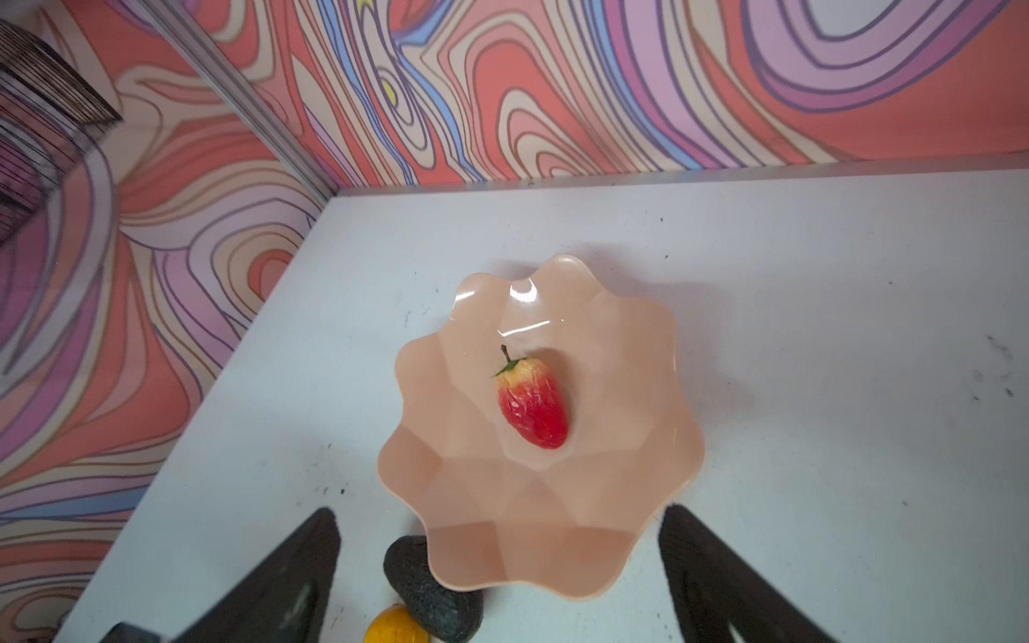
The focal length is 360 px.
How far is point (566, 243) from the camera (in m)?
0.428
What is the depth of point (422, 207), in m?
0.570
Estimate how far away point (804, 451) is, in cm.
25.5
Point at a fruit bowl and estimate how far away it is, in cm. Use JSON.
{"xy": [624, 361], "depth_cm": 30.4}
